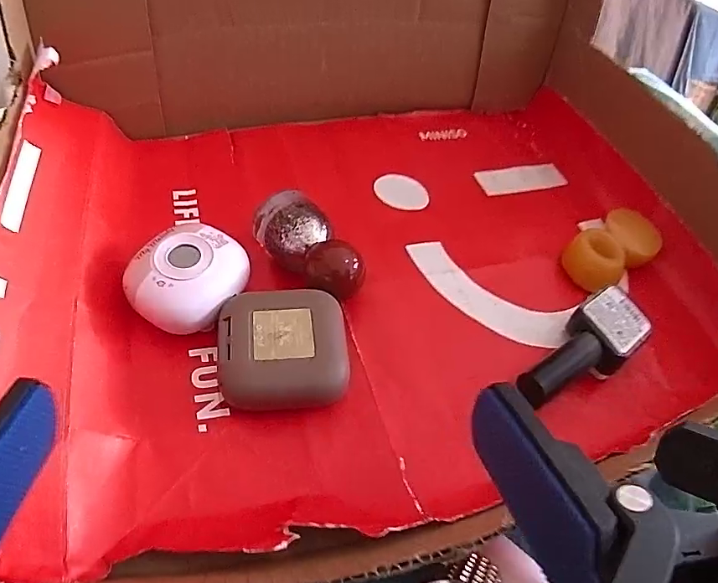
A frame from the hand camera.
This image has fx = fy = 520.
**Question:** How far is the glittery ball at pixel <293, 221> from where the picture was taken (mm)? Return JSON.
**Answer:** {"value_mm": 224}

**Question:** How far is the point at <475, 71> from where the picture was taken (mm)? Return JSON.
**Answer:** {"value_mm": 331}

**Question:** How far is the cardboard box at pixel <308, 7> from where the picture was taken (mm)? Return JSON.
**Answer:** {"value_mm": 263}

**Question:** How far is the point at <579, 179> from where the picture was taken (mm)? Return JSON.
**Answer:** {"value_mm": 322}

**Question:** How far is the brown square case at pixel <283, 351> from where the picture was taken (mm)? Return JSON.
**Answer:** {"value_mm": 187}

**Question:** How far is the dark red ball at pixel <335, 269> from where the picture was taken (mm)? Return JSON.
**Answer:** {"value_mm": 215}

